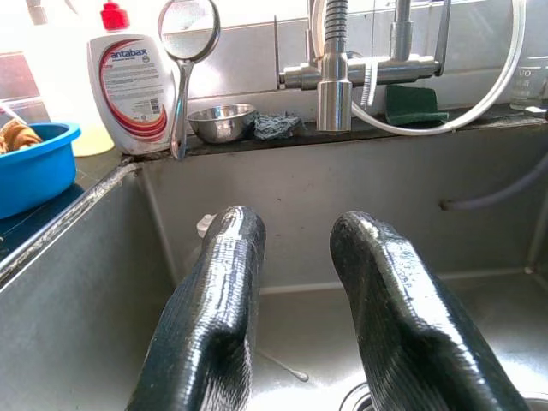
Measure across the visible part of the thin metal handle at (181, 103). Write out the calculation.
Actual size ≈ 11.5 cm
Endpoints: (176, 158), (185, 61)
Size in pixels = √((185 − 176)² + (158 − 61)²) = 97 px
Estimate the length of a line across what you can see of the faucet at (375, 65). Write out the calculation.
Actual size ≈ 16.5 cm
Endpoints: (300, 65), (443, 65)
Size in pixels = 443 − 300 = 143 px
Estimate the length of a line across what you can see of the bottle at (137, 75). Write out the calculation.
Actual size ≈ 8.7 cm
Endpoints: (92, 84), (170, 69)
Size in pixels = √((170 − 92)² + (84 − 69)²) = 79 px
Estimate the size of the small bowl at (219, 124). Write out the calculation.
Actual size ≈ 7.7 cm
Endpoints: (193, 130), (255, 117)
Size in pixels = √((255 − 193)² + (130 − 117)²) = 63 px
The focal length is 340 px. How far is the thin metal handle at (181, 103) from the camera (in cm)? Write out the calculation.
Depth = focal length × actual size ÷ size in pixels = 340 × 11.5 ÷ 97 = 40.3 cm
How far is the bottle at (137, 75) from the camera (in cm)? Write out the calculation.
Depth = focal length × actual size ÷ size in pixels = 340 × 8.7 ÷ 79 = 37.4 cm
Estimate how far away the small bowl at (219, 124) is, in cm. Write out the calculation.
Depth = focal length × actual size ÷ size in pixels = 340 × 7.7 ÷ 63 = 41.6 cm
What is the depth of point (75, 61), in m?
0.389
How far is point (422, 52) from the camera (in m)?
0.393
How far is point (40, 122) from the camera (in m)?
0.432
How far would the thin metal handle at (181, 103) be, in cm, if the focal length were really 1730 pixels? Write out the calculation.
Depth = focal length × actual size ÷ size in pixels = 1730 × 11.5 ÷ 97 = 205.1 cm
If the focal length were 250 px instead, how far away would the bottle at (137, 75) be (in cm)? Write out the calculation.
Depth = focal length × actual size ÷ size in pixels = 250 × 8.7 ÷ 79 = 27.5 cm
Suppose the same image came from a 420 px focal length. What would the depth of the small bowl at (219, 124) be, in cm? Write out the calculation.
Depth = focal length × actual size ÷ size in pixels = 420 × 7.7 ÷ 63 = 51.3 cm
